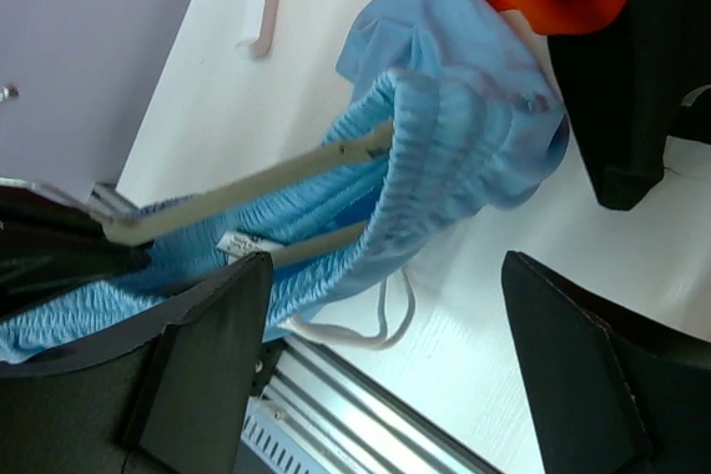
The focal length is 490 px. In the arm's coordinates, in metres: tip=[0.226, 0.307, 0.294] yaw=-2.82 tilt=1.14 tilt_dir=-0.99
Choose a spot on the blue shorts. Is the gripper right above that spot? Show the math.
Blue shorts: at (447, 134)
Going straight down, the gripper lands at: (559, 286)
Error right in the picture ≈ 0.013 m (as if seen from straight overhead; perspective puts the point's pixel left of the landing spot)
Error up in the picture ≈ 0.046 m
Picture right, in the arm's axes = (cos(yaw), sin(yaw)) = (cos(-2.82), sin(-2.82)) = (-0.949, -0.316)
Picture up, in the arm's axes = (-sin(yaw), cos(yaw)) = (0.316, -0.949)
Move = error right · picture right + error up · picture up = 0.013 · (-0.949, -0.316) + 0.046 · (0.316, -0.949) = (0.002, -0.048) m
Goal = tip + move = (0.226, 0.307) + (0.002, -0.048) = (0.228, 0.259) m
Distance to move = √(0.002² + (-0.048)²) = 0.048 m
Lined up (within 0.02 m)? 0.048 ≥ 0.02, so no
